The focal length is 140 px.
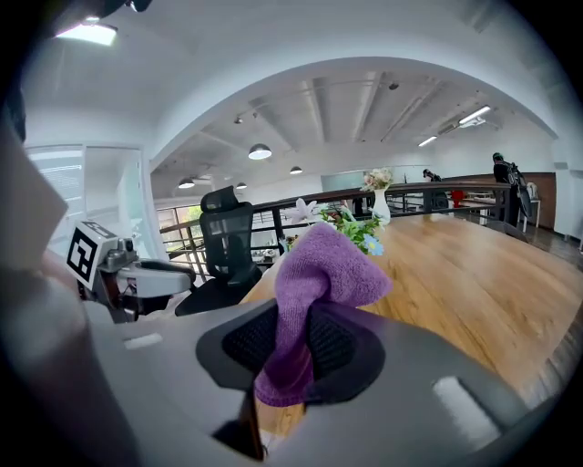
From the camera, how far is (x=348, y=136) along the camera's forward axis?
490.4 cm

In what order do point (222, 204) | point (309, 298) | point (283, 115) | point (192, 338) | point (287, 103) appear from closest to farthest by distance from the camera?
point (192, 338)
point (309, 298)
point (222, 204)
point (287, 103)
point (283, 115)

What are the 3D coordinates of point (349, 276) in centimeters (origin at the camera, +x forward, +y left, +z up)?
(9.1, -4.0, -3.3)

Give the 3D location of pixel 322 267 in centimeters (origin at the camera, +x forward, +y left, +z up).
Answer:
(9.1, -2.0, -2.6)

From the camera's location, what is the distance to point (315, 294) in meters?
0.093

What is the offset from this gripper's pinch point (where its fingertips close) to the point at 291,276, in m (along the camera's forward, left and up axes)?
(-0.011, -0.006, 0.019)

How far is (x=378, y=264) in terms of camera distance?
0.340 m

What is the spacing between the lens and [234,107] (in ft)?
3.875

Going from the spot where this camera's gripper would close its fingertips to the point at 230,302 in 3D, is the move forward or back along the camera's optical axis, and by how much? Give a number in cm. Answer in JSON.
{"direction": "forward", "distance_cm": 64.8}

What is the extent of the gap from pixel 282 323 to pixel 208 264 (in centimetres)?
122.5

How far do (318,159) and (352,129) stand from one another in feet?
6.415

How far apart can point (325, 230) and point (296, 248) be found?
0.025m

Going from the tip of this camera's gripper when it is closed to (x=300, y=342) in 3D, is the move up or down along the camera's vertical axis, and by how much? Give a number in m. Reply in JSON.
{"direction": "down", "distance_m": 0.036}

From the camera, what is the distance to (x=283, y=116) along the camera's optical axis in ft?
11.726

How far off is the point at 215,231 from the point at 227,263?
0.275 metres

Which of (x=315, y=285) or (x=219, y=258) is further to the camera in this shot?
(x=219, y=258)

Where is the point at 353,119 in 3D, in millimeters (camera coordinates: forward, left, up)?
(3770, -2086, 3809)

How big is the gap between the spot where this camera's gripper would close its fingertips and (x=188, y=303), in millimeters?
1047

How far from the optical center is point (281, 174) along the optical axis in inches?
248.35

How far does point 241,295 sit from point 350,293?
910 mm

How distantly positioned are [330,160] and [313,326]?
663.2 centimetres

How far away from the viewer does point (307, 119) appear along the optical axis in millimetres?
3879

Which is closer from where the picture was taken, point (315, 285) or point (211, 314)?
point (211, 314)

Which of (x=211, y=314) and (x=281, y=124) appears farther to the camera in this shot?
(x=281, y=124)

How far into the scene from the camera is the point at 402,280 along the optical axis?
25.2cm

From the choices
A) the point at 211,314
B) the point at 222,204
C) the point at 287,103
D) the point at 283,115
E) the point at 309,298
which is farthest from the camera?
the point at 283,115

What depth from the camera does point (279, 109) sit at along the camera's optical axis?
323.7 centimetres
